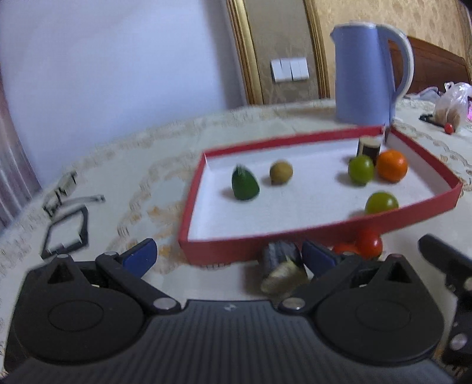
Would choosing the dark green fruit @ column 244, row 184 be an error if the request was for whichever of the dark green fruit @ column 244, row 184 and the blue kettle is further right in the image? Yes
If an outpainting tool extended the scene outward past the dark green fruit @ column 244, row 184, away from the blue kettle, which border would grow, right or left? Left
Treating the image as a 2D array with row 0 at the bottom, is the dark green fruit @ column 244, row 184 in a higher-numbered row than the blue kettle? No
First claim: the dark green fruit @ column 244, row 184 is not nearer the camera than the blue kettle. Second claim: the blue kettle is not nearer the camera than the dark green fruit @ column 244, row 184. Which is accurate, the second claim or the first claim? The second claim
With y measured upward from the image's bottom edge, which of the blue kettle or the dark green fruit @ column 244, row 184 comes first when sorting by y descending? The blue kettle
